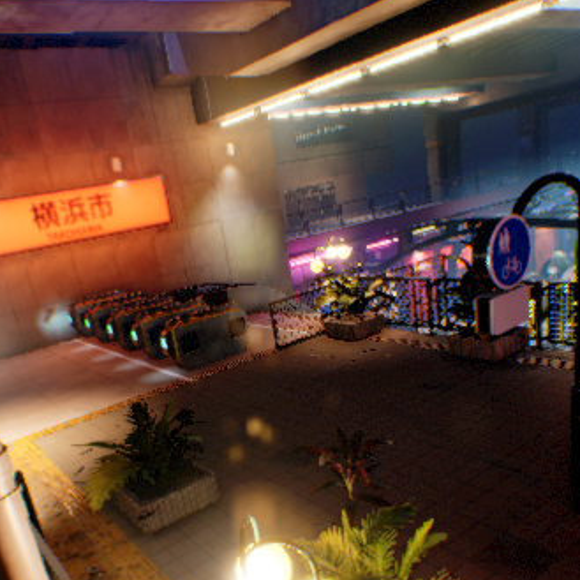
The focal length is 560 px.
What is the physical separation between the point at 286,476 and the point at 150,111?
16530mm

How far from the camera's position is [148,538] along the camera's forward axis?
630cm

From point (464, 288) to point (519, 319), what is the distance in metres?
6.45

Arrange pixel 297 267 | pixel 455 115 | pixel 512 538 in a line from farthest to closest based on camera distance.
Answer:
pixel 455 115, pixel 297 267, pixel 512 538

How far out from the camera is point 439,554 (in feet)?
17.6

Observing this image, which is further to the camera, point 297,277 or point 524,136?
point 524,136

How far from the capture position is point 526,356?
10.6 meters

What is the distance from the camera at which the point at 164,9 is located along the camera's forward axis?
522 inches

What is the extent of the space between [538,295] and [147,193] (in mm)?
14148

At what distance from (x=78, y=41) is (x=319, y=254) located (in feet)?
50.7

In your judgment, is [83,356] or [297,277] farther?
[297,277]

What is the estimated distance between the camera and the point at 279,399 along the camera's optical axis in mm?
10333

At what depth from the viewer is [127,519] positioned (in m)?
6.80

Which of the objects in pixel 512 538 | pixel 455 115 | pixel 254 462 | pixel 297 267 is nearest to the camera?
pixel 512 538

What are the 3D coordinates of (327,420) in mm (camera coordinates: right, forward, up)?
(593, 9057, -2180)

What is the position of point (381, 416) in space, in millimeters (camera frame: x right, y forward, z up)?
(1448, 8895, -2075)

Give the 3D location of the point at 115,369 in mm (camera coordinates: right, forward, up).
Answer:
(-4537, 14194, -2111)

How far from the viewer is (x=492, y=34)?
1286 inches

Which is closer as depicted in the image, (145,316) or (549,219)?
(145,316)

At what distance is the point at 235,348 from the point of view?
13805 mm

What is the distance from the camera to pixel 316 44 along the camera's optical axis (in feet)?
50.5

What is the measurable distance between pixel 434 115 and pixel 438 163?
12.3 feet

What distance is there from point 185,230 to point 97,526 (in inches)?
623
